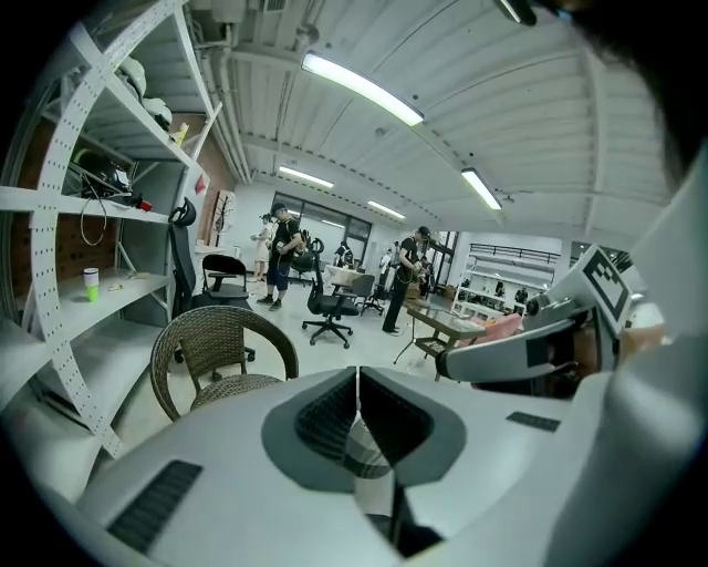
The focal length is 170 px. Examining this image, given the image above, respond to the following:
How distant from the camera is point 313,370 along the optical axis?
1331 millimetres

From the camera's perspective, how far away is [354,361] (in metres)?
1.598

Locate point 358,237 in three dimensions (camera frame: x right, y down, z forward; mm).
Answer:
(167, -1499, 5050)

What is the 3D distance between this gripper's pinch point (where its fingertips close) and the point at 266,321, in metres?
0.722

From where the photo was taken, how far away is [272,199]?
418.5 centimetres

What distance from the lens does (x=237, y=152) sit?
2.194 m

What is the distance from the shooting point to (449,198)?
10.452ft

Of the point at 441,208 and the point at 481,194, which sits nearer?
the point at 481,194

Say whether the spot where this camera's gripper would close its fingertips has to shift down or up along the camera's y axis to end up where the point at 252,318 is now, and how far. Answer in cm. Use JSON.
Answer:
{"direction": "down", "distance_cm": 9.3}

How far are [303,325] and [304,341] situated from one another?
32.2 cm

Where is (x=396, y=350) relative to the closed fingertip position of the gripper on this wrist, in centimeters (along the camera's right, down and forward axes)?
(53.7, 76.6, 189.4)

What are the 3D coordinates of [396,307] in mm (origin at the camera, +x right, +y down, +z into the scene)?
(652, 326, 2474)

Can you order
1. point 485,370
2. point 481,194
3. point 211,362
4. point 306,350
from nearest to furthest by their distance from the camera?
point 485,370 < point 211,362 < point 306,350 < point 481,194

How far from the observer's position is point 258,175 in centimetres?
375.0

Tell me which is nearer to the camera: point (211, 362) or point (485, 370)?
point (485, 370)

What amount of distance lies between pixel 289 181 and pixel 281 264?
3.487 m

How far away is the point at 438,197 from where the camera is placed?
3322 mm

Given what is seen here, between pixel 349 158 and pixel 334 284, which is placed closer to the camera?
pixel 334 284

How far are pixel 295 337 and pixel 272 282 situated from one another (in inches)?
39.21

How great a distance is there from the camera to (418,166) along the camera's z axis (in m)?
2.450

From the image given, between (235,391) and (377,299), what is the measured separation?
10.635 ft

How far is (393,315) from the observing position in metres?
2.506

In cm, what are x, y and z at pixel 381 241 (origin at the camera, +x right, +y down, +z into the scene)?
(89.8, -143.5, 531.1)

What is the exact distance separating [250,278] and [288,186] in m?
2.837

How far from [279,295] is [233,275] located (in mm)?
1090

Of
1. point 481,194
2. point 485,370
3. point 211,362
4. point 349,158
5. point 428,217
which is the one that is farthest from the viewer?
point 428,217

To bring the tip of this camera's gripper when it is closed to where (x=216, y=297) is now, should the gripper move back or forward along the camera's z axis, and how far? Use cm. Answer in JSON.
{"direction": "forward", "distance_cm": 69.2}
